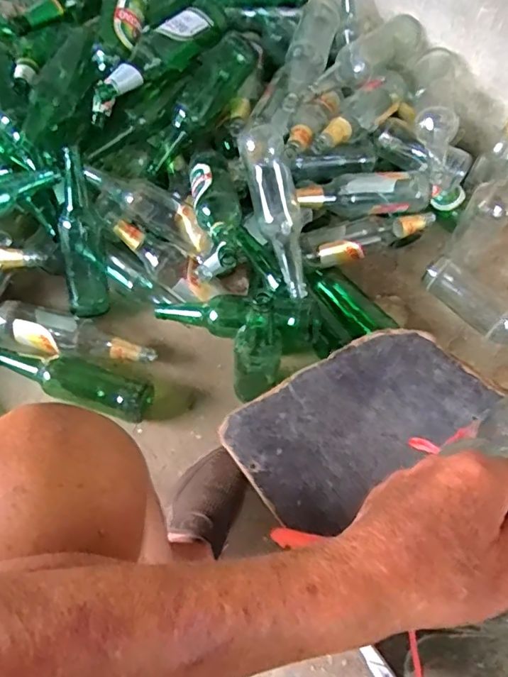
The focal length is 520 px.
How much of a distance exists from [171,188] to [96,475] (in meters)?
0.753

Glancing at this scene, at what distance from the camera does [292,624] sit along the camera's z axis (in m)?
0.210

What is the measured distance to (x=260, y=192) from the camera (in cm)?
81.4

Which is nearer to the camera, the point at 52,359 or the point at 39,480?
the point at 39,480

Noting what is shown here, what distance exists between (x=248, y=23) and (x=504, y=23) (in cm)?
46.0

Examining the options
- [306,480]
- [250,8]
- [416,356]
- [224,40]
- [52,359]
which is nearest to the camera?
[306,480]

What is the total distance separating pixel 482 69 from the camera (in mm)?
927

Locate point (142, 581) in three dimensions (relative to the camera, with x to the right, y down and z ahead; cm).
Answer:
(-4.6, 10.1, 21.7)

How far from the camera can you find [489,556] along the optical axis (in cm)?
24.3

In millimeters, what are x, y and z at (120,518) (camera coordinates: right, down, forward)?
(-68, 91, 265)

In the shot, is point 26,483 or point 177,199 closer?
point 26,483

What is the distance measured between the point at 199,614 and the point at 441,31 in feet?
3.436

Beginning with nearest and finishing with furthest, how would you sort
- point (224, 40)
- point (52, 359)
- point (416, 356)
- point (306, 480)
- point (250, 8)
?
1. point (306, 480)
2. point (416, 356)
3. point (52, 359)
4. point (224, 40)
5. point (250, 8)

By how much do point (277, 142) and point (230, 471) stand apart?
513 mm

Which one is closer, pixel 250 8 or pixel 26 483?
pixel 26 483

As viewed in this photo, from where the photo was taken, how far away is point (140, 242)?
869 millimetres

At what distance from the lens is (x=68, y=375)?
2.646 ft

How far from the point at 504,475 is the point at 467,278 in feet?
2.502

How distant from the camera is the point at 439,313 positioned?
921mm

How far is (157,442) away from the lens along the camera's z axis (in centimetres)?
80.8

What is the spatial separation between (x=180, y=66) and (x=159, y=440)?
0.637 metres

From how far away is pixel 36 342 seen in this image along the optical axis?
843 millimetres

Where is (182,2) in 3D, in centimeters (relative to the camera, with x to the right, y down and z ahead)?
(-13.5, -63.8, 99.1)
